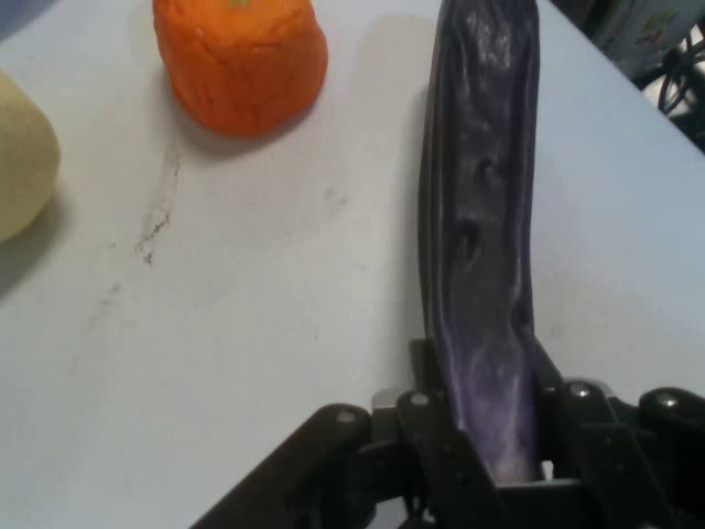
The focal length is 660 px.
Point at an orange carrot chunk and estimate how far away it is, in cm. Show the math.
Pixel: (240, 61)
Opposite edges: (166, 68), (326, 68)
Size in the image = 326 − 166 = 160 px
Real size ≈ 6.1 cm
Distance from the camera = focal length × real size / size in the image = 660 × 6.1 / 160 = 25.2 cm
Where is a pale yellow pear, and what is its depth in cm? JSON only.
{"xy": [17, 165], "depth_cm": 20.8}
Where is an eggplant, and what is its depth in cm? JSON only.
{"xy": [485, 254], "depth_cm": 17.4}
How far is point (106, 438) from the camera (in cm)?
22.6
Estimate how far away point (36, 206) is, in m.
0.228
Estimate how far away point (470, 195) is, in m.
0.179
